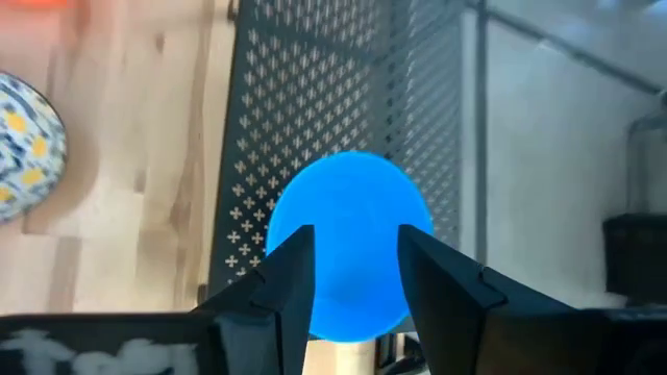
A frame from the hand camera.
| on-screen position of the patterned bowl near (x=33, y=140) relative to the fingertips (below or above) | above |
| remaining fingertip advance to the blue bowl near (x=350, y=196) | 4.8 inches |
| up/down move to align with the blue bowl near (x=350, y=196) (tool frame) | down: 1.3 inches |
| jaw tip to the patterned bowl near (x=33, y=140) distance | 11.3 inches |
